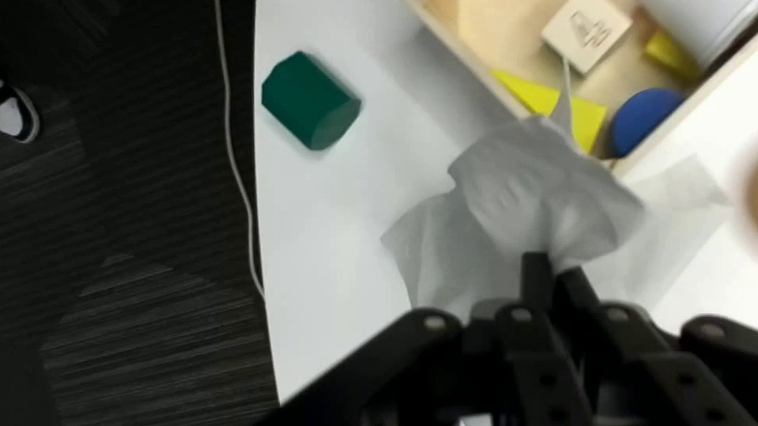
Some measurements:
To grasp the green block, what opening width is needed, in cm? About 3.7 centimeters across.
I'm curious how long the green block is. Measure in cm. Looks like 5.2 centimeters.
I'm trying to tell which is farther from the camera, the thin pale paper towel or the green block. The green block sits farther back.
